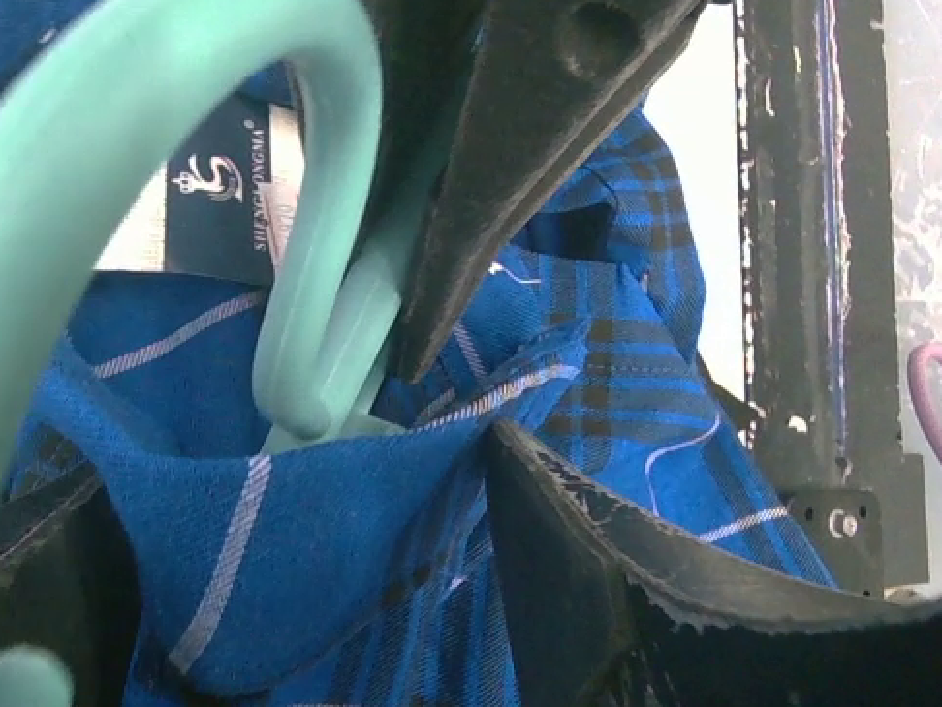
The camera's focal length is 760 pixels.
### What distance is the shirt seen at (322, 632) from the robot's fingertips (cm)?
3.6 centimetres

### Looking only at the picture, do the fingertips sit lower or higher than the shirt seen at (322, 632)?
higher

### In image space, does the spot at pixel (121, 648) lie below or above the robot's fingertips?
below

